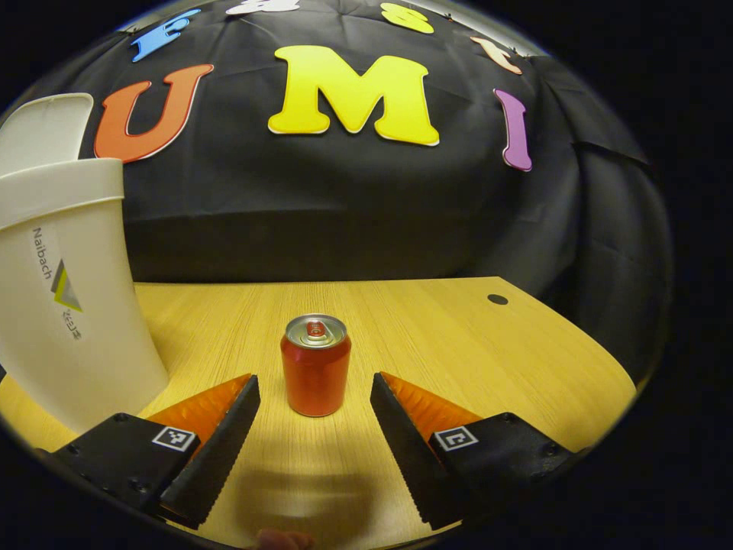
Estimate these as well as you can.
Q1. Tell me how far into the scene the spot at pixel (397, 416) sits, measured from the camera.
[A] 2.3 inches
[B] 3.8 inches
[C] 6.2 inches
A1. B

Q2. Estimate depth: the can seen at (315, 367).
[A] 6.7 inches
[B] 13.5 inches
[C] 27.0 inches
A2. A

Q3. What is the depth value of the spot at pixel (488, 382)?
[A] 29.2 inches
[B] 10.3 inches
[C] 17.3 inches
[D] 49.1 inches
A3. B

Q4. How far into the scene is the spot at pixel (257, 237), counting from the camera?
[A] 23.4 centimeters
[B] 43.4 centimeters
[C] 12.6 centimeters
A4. B

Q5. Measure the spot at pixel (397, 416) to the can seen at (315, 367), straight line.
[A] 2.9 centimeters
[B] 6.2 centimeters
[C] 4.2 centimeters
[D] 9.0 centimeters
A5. D

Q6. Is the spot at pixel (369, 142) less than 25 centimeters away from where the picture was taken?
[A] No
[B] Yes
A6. A

